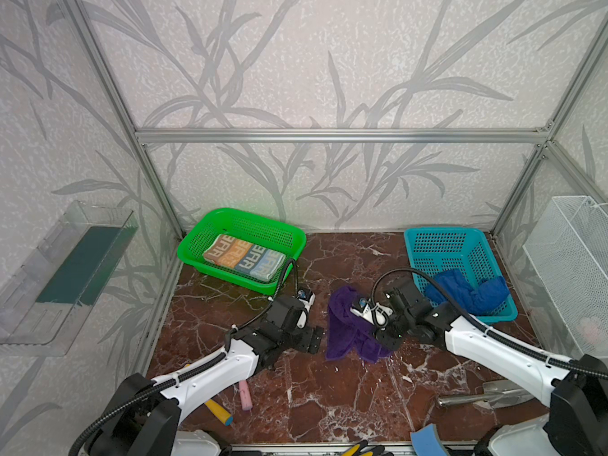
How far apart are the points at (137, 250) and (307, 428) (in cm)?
72.5
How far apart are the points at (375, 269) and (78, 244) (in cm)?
83.3
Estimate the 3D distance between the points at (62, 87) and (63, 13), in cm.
15.8
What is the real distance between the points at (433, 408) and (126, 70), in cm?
115.3
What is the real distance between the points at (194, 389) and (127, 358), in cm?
62.0
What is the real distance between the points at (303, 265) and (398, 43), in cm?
68.8
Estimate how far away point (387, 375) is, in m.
0.897
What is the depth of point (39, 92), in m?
0.669
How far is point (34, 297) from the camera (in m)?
0.658
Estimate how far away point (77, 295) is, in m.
0.608
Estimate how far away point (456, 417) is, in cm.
82.9
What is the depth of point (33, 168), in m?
0.653
